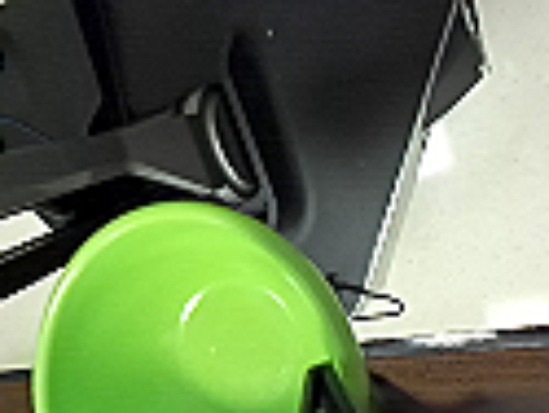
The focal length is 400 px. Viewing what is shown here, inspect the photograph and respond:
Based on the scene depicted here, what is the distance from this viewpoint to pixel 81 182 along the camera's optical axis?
26.7 centimetres

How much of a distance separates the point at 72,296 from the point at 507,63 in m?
0.68

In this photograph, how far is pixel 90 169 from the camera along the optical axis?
0.882ft

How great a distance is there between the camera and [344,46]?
391 mm

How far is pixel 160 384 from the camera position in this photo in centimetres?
17.5

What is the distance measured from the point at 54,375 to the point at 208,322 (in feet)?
0.21

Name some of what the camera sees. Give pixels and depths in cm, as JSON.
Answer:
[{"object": "green bowl", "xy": [186, 318], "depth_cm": 18.4}]

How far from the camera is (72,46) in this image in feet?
1.73

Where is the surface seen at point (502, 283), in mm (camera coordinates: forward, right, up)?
(698, 405, -137)

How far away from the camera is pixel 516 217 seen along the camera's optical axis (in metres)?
0.67

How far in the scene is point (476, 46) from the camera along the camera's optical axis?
1.295ft

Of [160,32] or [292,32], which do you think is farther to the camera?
[160,32]

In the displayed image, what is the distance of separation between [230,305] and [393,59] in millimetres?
303

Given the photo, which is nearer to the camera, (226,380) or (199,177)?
(226,380)

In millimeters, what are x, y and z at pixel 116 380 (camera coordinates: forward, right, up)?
(169, -67, -74)

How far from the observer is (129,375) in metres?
0.17

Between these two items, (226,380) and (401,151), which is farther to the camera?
(401,151)

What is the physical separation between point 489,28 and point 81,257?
672mm
